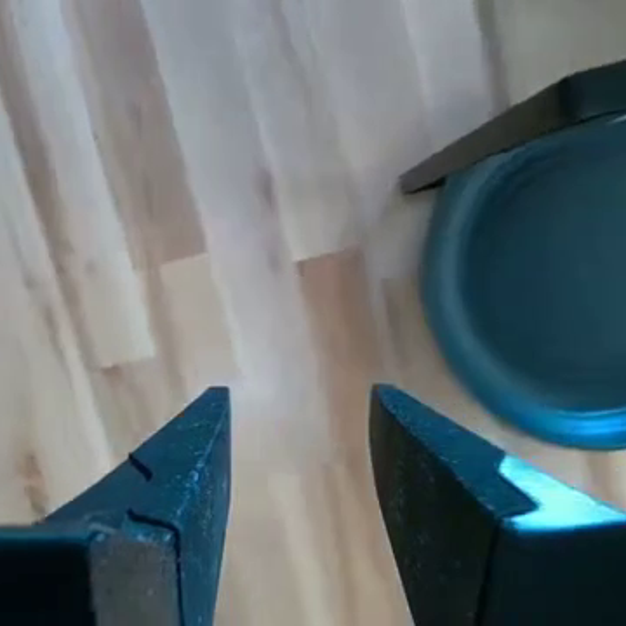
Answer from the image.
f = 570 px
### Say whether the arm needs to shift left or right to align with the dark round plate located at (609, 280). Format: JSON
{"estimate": "right"}

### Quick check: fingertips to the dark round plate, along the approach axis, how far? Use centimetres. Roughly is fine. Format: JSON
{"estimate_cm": 20}

